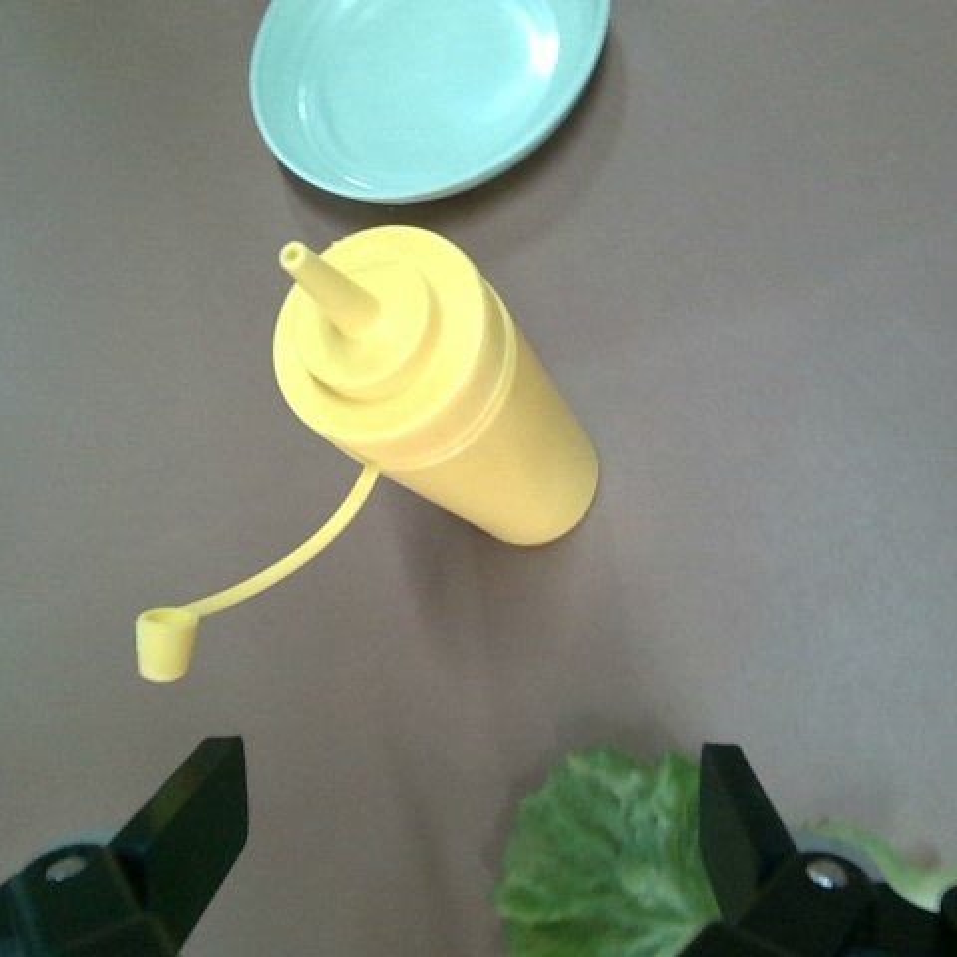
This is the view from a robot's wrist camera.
By how much, and which way, is the yellow squeeze bottle at (403, 359) off to the side of the gripper? A rough figure will do.

left: 0.02 m

How far would my fingertips travel in a straight line to get to the lettuce at (603, 868)? A rough figure will do.

0.16 m

What would it take, sideways and vertically, for the arm to point at the mint-green plate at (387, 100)? A rough figure will do.

left: 0.06 m, then up: 0.24 m

My hand camera: how far up or down to the yellow squeeze bottle at (403, 359) from my aim? A rough figure will do.

up: 0.09 m

